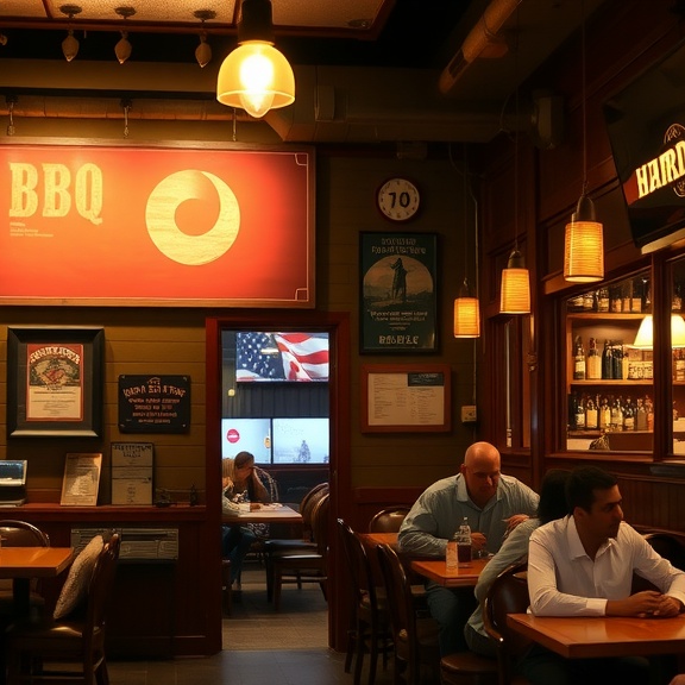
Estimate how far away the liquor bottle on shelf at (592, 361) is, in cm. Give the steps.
Opposite edges: (593, 337), (593, 379)
Actual size: about 25.4 cm
Apparent size = 379 - 337 = 42 px
Focal length: about 1170 px
Depth = focal length * actual size / apparent size = 1170 * 25.4 / 42 = 707.6 cm
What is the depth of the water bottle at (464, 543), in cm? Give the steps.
Opposite edges: (463, 517), (466, 562)
Actual size: about 22.1 cm
Apparent size = sqrt((466 - 463)^2 + (562 - 517)^2) = 45 px
Depth = focal length * actual size / apparent size = 1170 * 22.1 / 45 = 574.6 cm
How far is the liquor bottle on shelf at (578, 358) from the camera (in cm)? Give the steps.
Opposite edges: (578, 336), (578, 380)
Actual size: about 27.1 cm
Apparent size = 380 - 336 = 44 px
Depth = focal length * actual size / apparent size = 1170 * 27.1 / 44 = 720.6 cm
